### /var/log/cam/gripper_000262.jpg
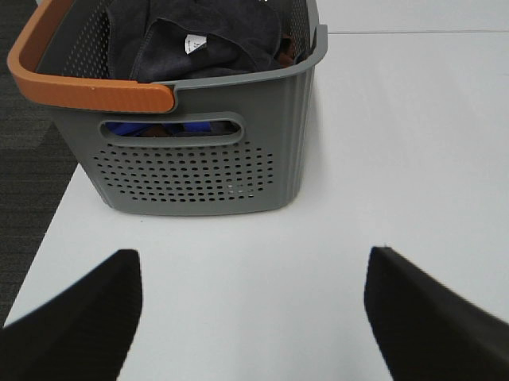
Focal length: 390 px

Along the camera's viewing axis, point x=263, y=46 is 53.5 centimetres out.
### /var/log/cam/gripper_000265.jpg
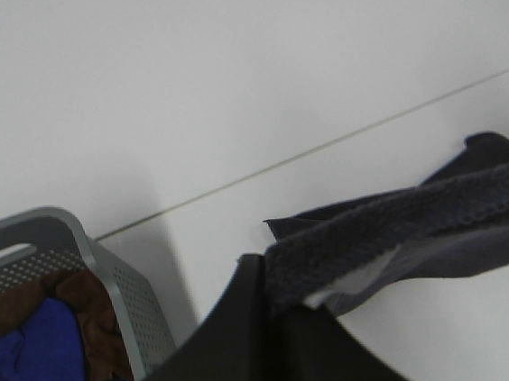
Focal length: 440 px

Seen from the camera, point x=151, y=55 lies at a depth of 71.9 centimetres.
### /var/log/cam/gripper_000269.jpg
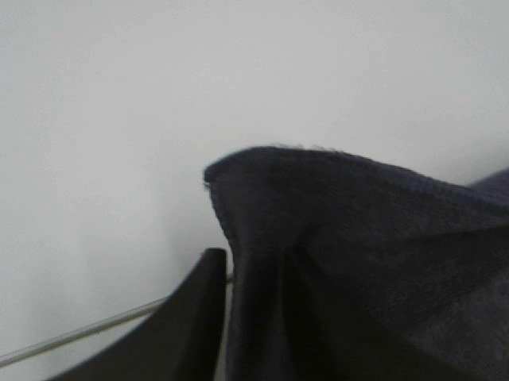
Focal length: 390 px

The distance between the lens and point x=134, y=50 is 26.7 centimetres.
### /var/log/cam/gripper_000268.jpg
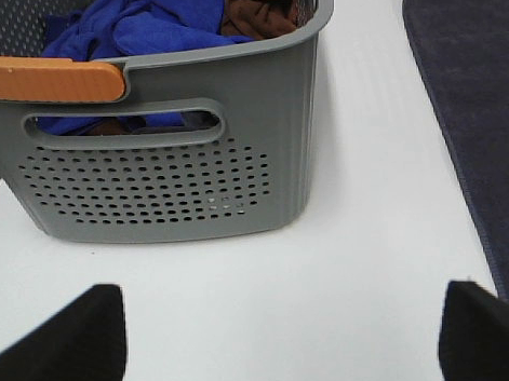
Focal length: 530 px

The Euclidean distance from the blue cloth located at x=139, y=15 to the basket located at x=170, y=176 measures 22.7 centimetres.
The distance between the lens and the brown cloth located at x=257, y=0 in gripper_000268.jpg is 57.6 centimetres.
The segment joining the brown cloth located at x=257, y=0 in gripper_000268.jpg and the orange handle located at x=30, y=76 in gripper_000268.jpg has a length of 34.1 centimetres.
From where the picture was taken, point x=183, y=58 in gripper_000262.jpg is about 45.7 centimetres away.
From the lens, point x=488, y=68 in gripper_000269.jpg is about 25.4 centimetres away.
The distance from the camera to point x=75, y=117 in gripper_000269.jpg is 23.3 centimetres.
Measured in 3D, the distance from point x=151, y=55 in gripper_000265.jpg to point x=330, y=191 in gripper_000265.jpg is 37.5 centimetres.
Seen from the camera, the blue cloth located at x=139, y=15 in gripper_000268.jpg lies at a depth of 52.2 centimetres.
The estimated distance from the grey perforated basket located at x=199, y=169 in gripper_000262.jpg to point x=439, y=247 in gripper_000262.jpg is 25.6 centimetres.
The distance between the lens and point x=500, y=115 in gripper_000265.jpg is 57.3 centimetres.
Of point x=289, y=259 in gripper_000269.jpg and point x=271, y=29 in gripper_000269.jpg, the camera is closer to point x=289, y=259 in gripper_000269.jpg.
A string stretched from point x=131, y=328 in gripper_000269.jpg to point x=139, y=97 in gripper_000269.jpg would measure 13.7 centimetres.
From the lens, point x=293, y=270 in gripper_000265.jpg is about 9.4 centimetres away.
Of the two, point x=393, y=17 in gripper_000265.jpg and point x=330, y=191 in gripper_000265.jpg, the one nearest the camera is point x=330, y=191 in gripper_000265.jpg.
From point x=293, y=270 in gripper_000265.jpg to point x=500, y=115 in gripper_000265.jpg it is 58.3 centimetres.
